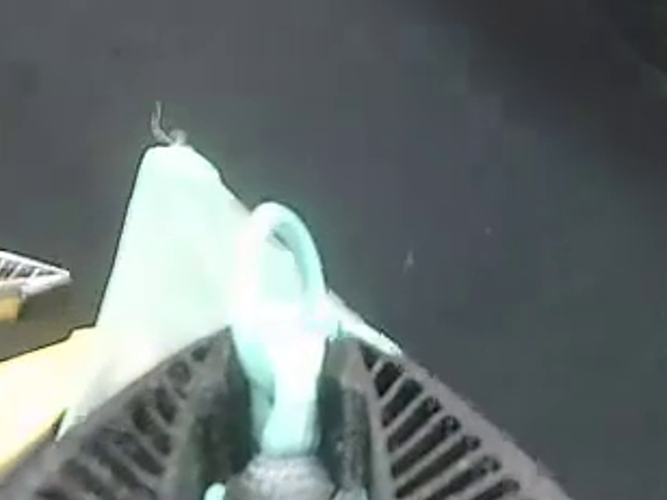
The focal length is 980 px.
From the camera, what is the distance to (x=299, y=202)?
41.4cm

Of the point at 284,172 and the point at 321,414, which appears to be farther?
the point at 284,172

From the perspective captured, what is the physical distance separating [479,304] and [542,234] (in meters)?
0.05

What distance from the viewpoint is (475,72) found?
1.537ft

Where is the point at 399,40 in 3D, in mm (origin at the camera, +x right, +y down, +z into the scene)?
(32, -100, 466)

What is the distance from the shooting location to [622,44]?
1.637ft

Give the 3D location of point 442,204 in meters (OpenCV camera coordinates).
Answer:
(0.048, -0.020, 0.431)

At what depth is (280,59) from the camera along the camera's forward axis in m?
0.45

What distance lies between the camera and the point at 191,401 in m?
0.12

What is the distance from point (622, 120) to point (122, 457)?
41.5 centimetres

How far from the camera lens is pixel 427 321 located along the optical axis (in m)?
0.40

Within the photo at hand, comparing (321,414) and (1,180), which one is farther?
(1,180)

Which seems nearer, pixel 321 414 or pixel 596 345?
pixel 321 414

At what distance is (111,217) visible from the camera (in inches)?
15.42

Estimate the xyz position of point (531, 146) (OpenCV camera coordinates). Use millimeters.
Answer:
(92, -49, 456)

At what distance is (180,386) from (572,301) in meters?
0.33

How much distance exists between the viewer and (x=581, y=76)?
48.2 cm

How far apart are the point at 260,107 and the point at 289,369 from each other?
1.034ft

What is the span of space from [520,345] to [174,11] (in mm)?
213

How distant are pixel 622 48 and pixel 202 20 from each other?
21.4cm

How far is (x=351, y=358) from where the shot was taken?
0.412ft
